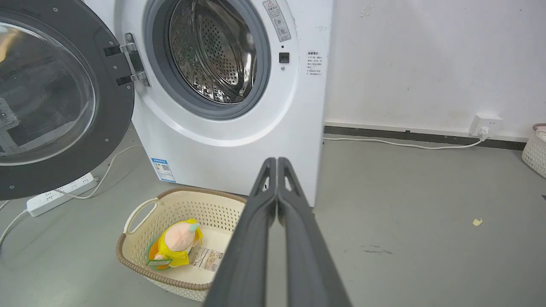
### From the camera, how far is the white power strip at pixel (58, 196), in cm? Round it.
79 cm.

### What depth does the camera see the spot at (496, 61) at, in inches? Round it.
30 in.

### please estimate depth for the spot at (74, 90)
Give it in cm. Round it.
46 cm.

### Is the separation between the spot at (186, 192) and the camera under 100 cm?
Yep.

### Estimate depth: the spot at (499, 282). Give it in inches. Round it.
19 in.

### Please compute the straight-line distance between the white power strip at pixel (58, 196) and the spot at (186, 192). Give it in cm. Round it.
63 cm.

